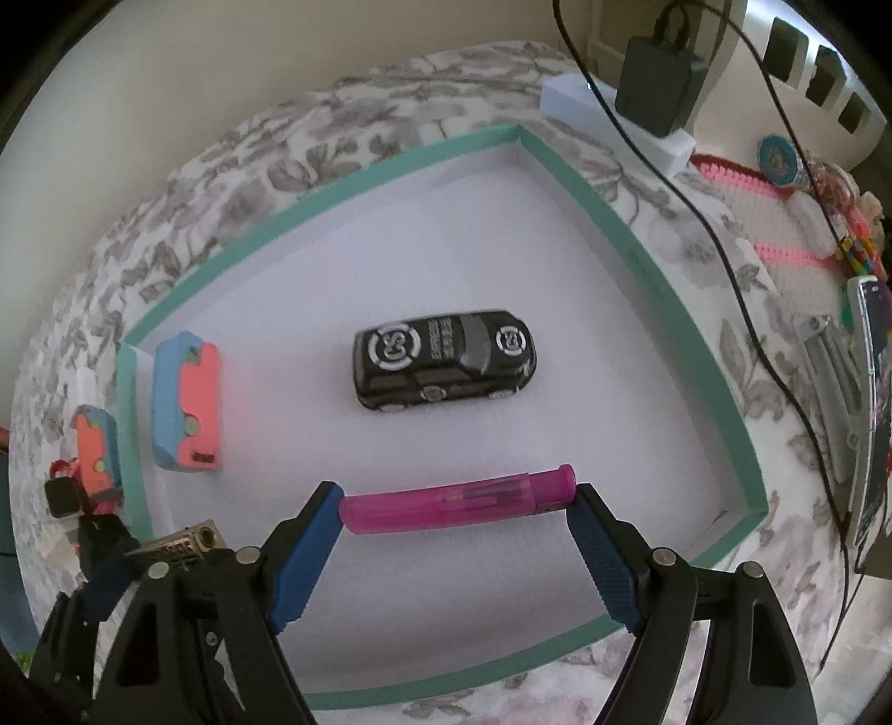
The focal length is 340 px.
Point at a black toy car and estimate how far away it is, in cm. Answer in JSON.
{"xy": [444, 360], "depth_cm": 11.8}
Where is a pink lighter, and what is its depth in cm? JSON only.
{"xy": [457, 499], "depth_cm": 10.8}
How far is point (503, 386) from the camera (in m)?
0.13
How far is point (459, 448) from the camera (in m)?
0.14
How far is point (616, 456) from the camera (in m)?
0.13
